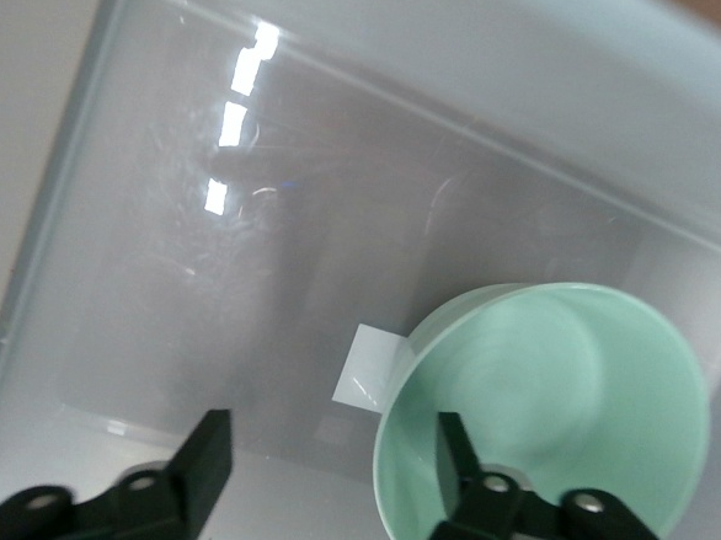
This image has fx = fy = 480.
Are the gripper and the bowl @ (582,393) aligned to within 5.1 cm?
No
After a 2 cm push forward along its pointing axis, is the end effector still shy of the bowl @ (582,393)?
Yes
